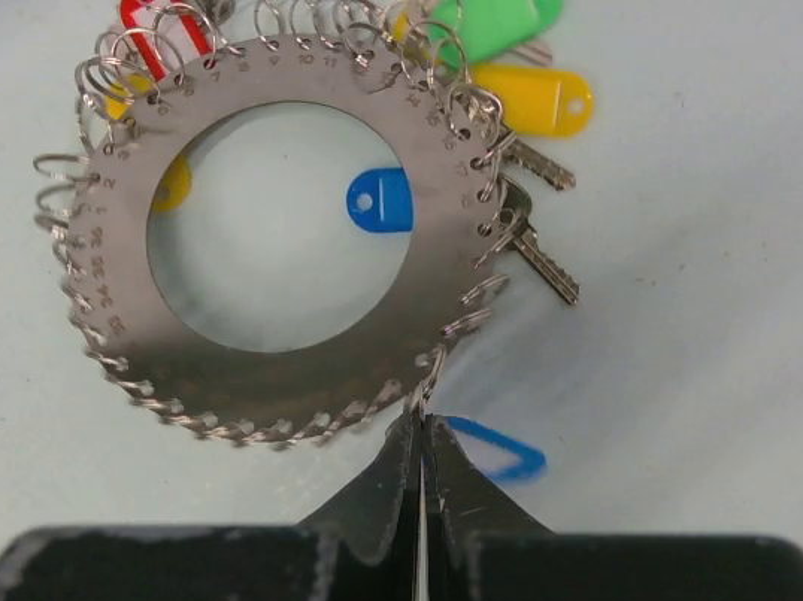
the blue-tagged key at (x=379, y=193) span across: 2.2cm
